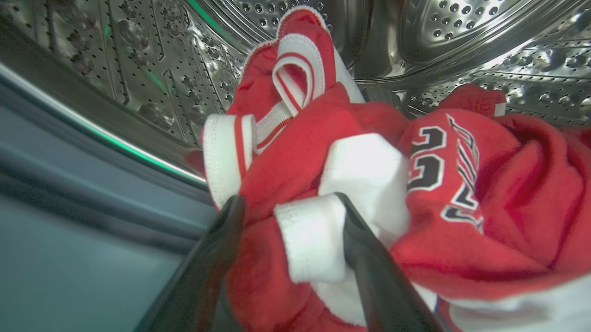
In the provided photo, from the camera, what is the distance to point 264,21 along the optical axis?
26.5 centimetres

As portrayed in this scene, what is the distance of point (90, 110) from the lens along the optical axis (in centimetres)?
8.5

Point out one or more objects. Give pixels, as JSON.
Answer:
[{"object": "drum", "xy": [438, 28]}, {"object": "clothes", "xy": [299, 156]}]

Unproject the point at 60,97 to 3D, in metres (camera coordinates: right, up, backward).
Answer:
(-0.085, 0.029, -0.077)

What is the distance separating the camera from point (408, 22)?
25.5cm

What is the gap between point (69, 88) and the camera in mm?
82

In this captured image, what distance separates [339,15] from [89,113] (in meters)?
0.285

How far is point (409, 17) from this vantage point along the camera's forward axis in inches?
9.90

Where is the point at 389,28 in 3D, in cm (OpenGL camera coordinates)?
(11.4, 18.2, -26.7)

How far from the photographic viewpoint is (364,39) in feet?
0.932

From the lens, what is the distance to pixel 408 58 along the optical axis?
0.911 ft

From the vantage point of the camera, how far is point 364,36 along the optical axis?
0.923 feet
